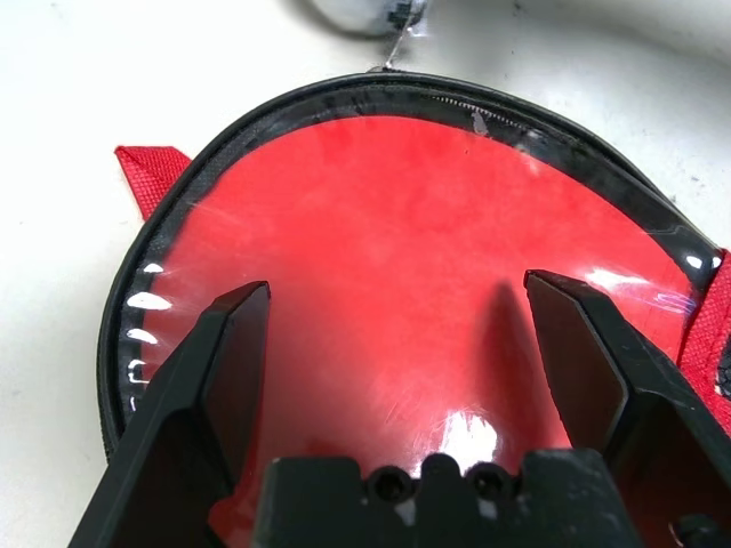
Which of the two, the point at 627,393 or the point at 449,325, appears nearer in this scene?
the point at 627,393

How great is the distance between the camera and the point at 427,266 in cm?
13.4

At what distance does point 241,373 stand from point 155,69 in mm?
136

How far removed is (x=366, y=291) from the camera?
13.0cm

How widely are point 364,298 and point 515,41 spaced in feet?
0.497

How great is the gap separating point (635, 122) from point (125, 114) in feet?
0.679

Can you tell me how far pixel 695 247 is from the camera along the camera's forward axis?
0.463ft

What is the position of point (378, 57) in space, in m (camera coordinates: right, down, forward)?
(0.005, -0.093, 0.190)

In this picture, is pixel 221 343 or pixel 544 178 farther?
pixel 544 178

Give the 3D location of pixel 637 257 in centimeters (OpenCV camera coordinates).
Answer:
(8.5, -0.6, 14.0)

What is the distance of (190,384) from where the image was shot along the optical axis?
0.259 feet

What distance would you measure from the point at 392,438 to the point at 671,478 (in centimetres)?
6.3

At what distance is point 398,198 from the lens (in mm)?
141

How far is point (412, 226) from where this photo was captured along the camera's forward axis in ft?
0.453

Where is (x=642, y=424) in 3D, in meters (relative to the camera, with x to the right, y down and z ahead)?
(0.047, 0.025, 0.076)

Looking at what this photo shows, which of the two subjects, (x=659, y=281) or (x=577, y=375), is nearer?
(x=577, y=375)

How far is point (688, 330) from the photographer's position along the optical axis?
0.441 ft

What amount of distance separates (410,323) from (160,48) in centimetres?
14.7

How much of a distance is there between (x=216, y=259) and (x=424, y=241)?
61mm

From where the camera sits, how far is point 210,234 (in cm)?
13.2

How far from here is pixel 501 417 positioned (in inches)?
4.74
